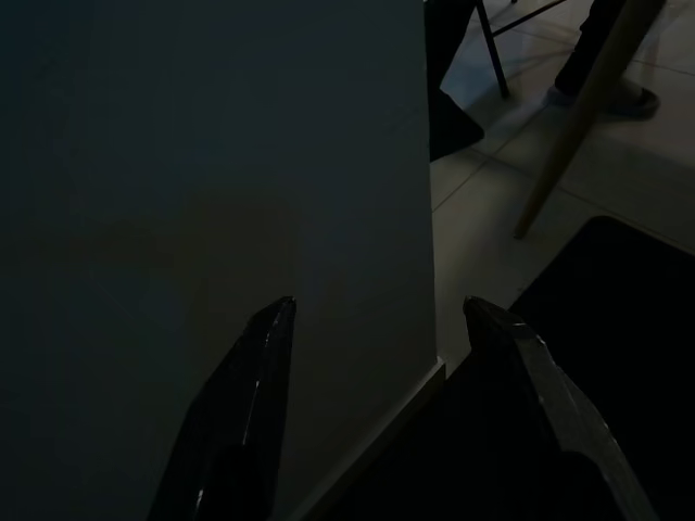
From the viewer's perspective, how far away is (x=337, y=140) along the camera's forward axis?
0.984 feet

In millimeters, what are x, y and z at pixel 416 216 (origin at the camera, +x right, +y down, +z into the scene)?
(68, -43, 439)

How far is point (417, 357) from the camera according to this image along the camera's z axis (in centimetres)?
66.9

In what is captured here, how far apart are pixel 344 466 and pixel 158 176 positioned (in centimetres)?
59.5

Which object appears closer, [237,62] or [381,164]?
[237,62]

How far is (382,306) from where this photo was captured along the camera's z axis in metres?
0.487

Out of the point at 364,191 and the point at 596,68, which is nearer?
the point at 364,191

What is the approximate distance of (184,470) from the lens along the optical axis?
6.4cm

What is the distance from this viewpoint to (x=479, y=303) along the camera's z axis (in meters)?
0.105

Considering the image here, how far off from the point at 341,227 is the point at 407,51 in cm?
13.8

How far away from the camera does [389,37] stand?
0.942 ft

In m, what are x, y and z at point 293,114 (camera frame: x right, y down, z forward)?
(-0.033, -0.086, 0.261)

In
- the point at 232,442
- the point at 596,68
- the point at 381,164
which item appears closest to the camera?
the point at 232,442

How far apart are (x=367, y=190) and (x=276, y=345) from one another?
27.7 cm

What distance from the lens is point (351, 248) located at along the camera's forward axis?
0.381 metres

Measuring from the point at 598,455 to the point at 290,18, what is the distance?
234 mm

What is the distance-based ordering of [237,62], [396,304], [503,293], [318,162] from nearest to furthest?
1. [237,62]
2. [318,162]
3. [396,304]
4. [503,293]

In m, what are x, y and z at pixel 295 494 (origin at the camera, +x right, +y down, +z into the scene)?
(-0.074, 0.331, 0.612)

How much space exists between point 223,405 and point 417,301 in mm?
494

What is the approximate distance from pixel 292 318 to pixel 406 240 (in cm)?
35.0

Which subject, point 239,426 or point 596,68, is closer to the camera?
point 239,426

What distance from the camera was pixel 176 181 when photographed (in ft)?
0.743

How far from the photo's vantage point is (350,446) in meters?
0.666
